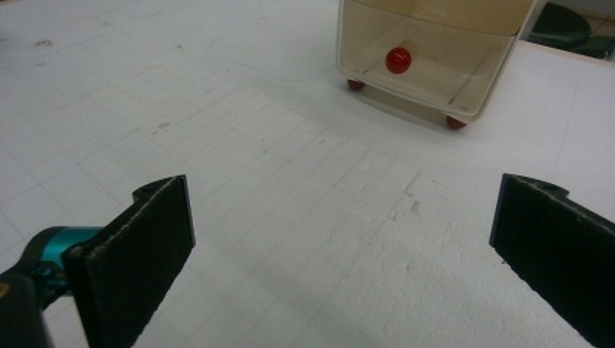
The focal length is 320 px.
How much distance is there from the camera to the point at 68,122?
9.92 inches

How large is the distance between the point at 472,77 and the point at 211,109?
0.199 m

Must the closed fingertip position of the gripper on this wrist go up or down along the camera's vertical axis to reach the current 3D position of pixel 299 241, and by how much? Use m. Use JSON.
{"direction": "down", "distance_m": 0.031}

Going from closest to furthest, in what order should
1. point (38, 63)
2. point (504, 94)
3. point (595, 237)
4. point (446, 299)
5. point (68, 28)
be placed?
point (595, 237) < point (446, 299) < point (504, 94) < point (38, 63) < point (68, 28)

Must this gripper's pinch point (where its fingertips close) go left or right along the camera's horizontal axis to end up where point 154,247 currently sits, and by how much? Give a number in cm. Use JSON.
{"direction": "left", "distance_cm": 4.4}

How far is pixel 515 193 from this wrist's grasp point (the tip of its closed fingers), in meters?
0.055

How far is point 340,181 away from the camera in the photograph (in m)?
0.208

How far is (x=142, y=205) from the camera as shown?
7.1 cm

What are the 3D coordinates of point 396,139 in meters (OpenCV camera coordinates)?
(0.067, -0.025, 0.237)

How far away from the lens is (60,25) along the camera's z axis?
39.3 centimetres

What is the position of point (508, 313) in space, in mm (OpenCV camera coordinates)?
(96, 67, 149)

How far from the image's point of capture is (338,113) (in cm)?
26.1

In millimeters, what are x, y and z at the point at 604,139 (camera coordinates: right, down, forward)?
(226, -26, 239)

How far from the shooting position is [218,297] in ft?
0.504

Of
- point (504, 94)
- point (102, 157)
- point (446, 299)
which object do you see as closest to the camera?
point (446, 299)

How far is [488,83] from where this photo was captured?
0.205 meters

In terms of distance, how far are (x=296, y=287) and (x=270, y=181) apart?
2.92 inches

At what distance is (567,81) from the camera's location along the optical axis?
0.298 metres

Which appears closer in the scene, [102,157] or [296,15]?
[102,157]

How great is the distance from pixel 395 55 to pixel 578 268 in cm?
17.3

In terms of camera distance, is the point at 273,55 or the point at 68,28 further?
the point at 68,28

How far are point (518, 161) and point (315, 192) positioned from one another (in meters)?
0.147

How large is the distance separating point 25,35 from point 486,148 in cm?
50.5

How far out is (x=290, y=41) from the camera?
1.175 feet

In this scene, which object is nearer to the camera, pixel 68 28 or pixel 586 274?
pixel 586 274

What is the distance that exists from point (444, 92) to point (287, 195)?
0.134m

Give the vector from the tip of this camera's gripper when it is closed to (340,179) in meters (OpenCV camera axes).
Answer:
(0.013, -0.003, 0.097)
